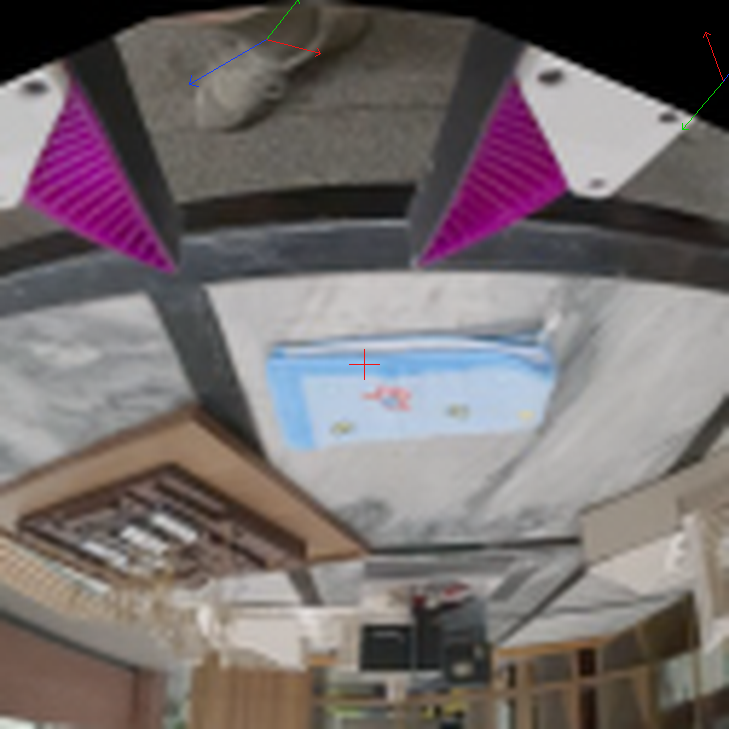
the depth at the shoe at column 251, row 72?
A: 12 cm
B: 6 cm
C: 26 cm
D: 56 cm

D

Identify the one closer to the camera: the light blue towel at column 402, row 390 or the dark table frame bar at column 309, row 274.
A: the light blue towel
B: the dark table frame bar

B

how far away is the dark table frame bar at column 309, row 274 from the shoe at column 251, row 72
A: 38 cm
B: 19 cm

A

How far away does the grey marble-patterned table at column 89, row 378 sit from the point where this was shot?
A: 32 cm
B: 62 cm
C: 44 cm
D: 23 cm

C

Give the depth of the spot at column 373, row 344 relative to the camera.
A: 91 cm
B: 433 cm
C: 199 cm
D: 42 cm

D

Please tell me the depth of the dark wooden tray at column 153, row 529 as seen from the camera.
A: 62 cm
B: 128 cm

A

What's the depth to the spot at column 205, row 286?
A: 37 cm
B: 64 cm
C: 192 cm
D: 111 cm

A

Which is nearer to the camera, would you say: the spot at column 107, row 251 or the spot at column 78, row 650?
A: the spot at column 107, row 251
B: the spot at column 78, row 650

A

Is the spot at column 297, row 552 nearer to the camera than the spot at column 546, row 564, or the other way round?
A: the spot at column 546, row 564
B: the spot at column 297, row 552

B

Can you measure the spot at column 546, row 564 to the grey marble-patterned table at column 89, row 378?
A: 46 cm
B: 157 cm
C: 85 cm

C

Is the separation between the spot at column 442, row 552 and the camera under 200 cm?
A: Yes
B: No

A

